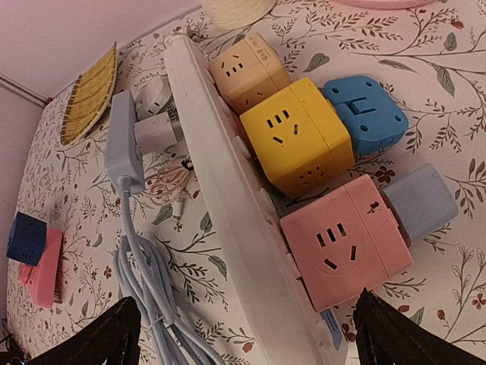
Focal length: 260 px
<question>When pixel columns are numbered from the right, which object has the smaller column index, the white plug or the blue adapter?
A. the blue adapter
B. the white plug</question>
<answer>A.</answer>
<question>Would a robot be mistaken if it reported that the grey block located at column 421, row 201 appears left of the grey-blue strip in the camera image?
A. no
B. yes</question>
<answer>B.</answer>
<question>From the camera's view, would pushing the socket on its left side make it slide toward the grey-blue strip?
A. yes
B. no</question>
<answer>B.</answer>
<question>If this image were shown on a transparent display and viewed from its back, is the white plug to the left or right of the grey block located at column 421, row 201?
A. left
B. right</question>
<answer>B.</answer>
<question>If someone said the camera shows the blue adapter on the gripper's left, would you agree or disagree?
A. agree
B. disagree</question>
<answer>B.</answer>
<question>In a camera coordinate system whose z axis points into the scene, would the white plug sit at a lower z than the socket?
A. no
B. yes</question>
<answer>A.</answer>
